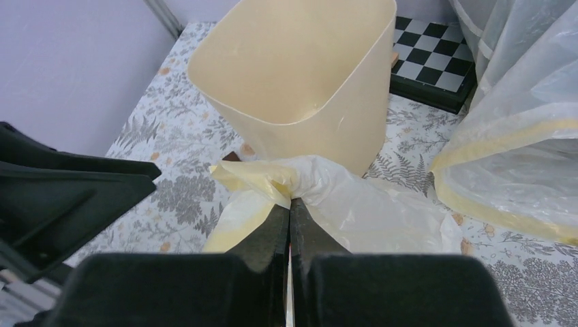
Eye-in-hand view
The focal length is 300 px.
In this picture, how far from the camera is the trash bag located at x=354, y=204? Measure in mm. Around 169 mm.
Which of point x=540, y=195 and point x=65, y=180 is at the greater distance from the camera? Point x=540, y=195.
Point x=24, y=20 is it farther from camera than point x=22, y=164? (yes/no) Yes.
Looking at this photo, what's the depth of point x=450, y=109? Measure in mm. Around 514 mm.
Between point x=531, y=298 and point x=485, y=198, which is at greater depth? Point x=485, y=198.
Say how far point x=450, y=109 is from point x=22, y=164. Measure in mm. Around 571 mm.
From point x=531, y=298, how far is the trash bag located at x=354, y=204? Measure in mm. Around 371 mm.
